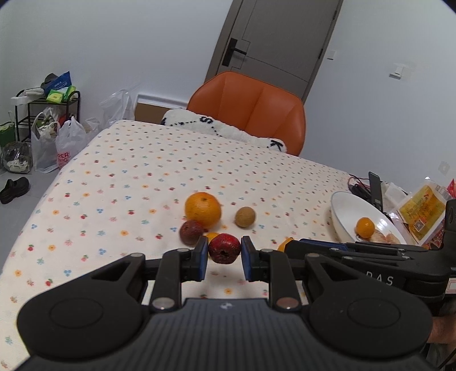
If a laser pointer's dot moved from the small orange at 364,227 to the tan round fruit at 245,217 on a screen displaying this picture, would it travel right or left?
left

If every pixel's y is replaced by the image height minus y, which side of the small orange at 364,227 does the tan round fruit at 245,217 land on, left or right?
left

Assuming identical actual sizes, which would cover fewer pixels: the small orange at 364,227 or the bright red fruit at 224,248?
the small orange

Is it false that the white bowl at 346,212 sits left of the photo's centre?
yes

